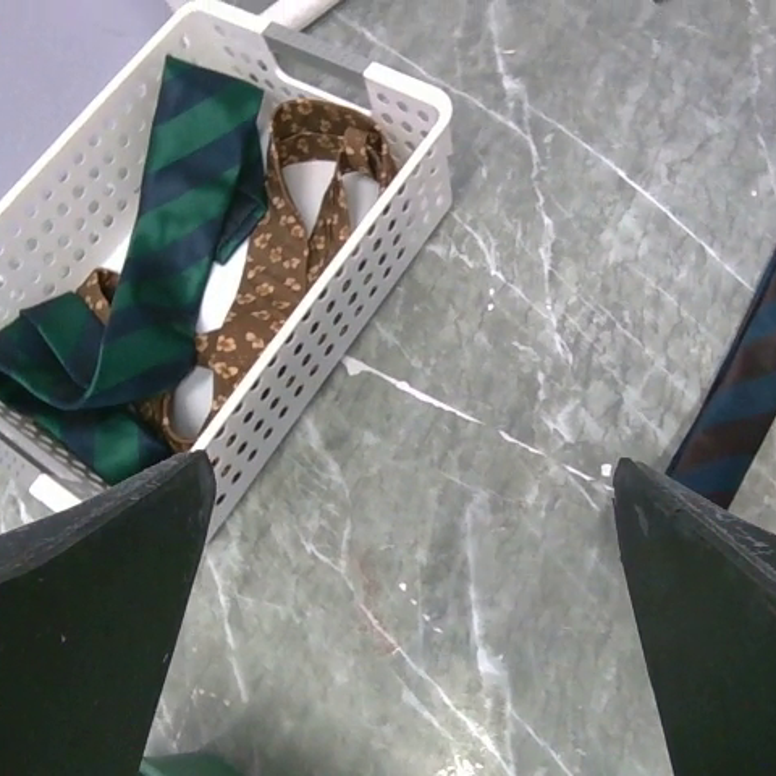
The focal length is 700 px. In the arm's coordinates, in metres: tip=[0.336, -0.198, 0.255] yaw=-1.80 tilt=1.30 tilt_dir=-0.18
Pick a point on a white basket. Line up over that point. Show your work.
White basket: at (54, 233)
Going straight down, the gripper lands at: (504, 607)
Gap right in the picture ≈ -0.273 m
Gap up in the picture ≈ 0.221 m
Picture right, in the arm's axes = (cos(yaw), sin(yaw)) = (cos(-1.80), sin(-1.80)) = (-0.227, -0.974)
Picture up, in the arm's axes = (-sin(yaw), cos(yaw)) = (0.974, -0.227)
Move = gap right · picture right + gap up · picture up = -0.273 · (-0.227, -0.974) + 0.221 · (0.974, -0.227) = (0.277, 0.216) m
Target = tip + move = (0.336, -0.198) + (0.277, 0.216) = (0.613, 0.018) m
Distance to move = √(0.277² + 0.216²) = 0.351 m
Lined up already (within 0.02 m)? 0.351 ≥ 0.02, so no
